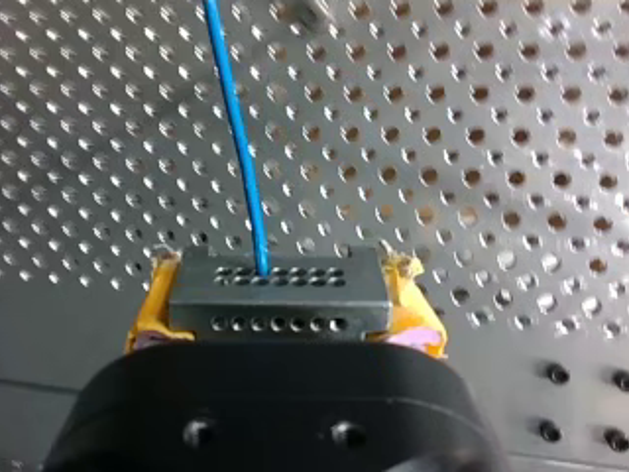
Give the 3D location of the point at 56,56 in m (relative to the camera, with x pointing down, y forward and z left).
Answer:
(-0.106, 0.346, 0.153)

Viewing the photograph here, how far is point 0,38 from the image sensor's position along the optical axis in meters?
0.353

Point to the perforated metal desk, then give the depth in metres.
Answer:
(500, 148), 0.304 metres

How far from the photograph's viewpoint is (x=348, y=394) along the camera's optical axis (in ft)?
0.258

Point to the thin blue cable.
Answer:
[238, 126]

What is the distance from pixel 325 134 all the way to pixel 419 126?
0.160 feet

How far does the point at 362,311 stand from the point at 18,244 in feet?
1.014

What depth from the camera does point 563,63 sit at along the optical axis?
293mm

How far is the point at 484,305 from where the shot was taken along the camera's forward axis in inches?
12.44

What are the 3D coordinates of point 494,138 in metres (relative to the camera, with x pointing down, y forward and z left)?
(-0.049, 0.304, -0.090)

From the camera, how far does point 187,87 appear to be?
331mm

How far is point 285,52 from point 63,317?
0.201 m

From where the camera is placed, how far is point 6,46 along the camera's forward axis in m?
0.353

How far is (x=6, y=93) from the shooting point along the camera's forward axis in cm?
35.6

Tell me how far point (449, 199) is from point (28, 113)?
254 mm

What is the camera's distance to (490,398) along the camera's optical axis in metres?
0.321

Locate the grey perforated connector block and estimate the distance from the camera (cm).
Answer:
(276, 313), 11.0 cm
